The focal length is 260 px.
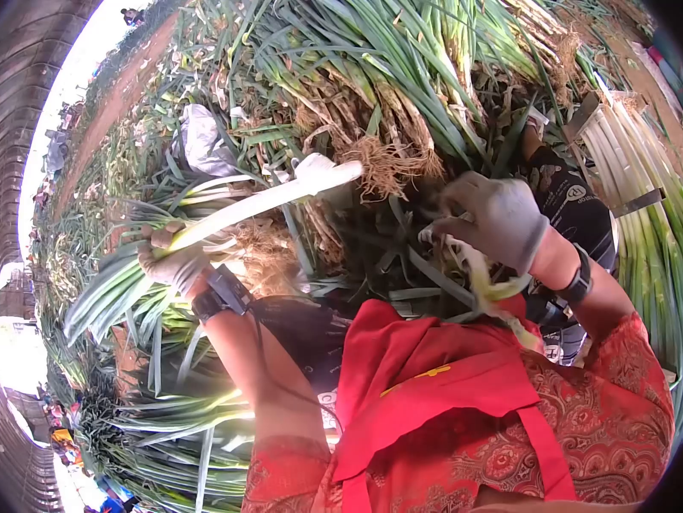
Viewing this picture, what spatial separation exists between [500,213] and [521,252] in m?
0.045

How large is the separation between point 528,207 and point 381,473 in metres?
0.299

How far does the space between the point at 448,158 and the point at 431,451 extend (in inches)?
24.87

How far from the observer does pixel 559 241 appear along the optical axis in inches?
8.16

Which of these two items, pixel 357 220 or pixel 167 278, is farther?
pixel 357 220

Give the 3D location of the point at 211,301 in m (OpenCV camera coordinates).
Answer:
(-0.180, 0.064, 0.330)

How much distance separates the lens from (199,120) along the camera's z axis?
0.922 m

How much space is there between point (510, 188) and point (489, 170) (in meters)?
0.409

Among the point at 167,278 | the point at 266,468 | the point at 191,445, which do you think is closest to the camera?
the point at 266,468

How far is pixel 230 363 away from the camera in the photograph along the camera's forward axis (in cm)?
32.3

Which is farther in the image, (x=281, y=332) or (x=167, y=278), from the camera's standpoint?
(x=281, y=332)

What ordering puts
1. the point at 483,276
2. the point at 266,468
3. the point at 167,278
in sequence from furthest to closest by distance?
the point at 483,276 > the point at 167,278 > the point at 266,468

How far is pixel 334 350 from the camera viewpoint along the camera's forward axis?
0.407 metres

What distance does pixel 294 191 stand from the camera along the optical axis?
340 mm

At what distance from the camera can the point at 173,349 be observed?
2.578 feet

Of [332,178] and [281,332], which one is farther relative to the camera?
[281,332]

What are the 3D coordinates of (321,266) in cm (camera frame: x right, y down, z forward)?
(-6.1, 3.1, 81.5)

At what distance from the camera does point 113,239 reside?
1380 millimetres

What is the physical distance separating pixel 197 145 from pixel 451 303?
3.670 ft

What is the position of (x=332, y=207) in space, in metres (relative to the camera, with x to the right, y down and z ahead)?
(-0.025, -0.132, 0.704)

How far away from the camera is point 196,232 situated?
33.4cm

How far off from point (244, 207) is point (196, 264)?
11.1 cm

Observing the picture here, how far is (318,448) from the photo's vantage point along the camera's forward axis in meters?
0.244
